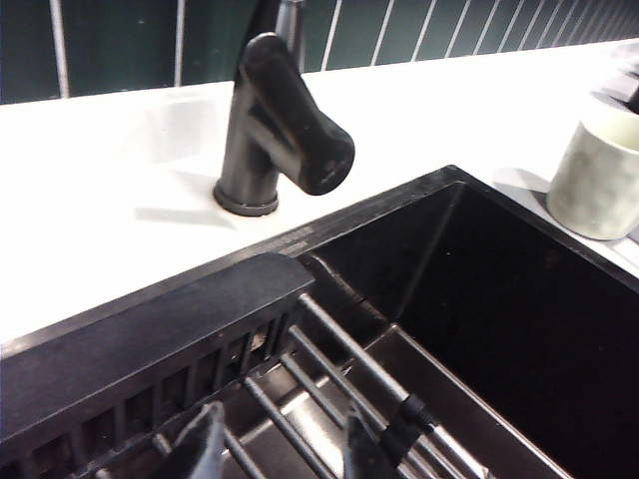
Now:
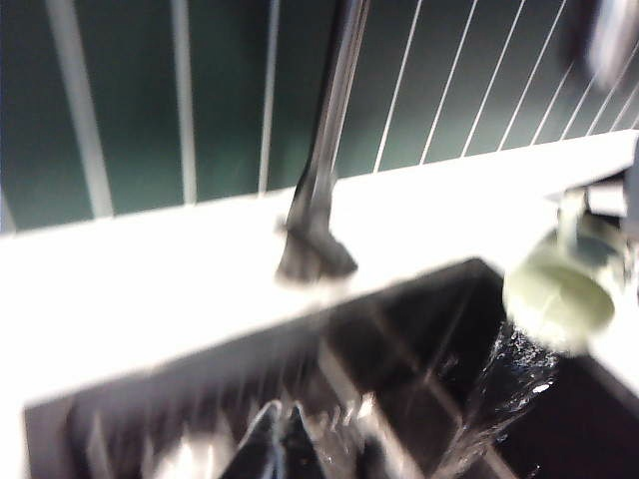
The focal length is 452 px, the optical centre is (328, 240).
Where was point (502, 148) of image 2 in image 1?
[449, 54]
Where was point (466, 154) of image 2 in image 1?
[416, 58]
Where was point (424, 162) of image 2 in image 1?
[376, 63]
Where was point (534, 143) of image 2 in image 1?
[476, 52]
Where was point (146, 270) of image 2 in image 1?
out of view
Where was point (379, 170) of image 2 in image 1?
[327, 68]
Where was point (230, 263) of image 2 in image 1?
[141, 197]
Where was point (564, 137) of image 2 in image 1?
[499, 50]
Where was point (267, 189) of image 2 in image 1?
[182, 81]
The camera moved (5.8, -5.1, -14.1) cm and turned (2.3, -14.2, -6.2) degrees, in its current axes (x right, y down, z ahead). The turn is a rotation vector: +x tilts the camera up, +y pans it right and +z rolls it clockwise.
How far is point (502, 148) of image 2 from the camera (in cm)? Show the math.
In image 1: (449, 54)
Lens distortion: small
Corrected for the turn = (449, 54) rotated by (-2.3, 14.2, 6.2) degrees = (598, 77)
Shift in x = 598 − 502 = 96 px
Pixels from centre = 598 − 328 = 270 px
Depth = (focal length × move right − pixels from centre × move ahead) / shift = (452 × 5.8 − 270 × (-14.1)) / 96 = (2621.6 − (-3807)) / 96 = 6428.6 / 96 = 67.0 cm
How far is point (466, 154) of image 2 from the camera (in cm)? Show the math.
In image 1: (416, 58)
Lens distortion: small
Corrected for the turn = (416, 58) rotated by (-2.3, 14.2, 6.2) degrees = (559, 81)
Shift in x = 559 − 466 = 93 px
Pixels from centre = 559 − 328 = 231 px
Depth = (focal length × move right − pixels from centre × move ahead) / shift = (452 × 5.8 − 231 × (-14.1)) / 93 = (2621.6 − (-3257.1)) / 93 = 5878.7 / 93 = 63.2 cm
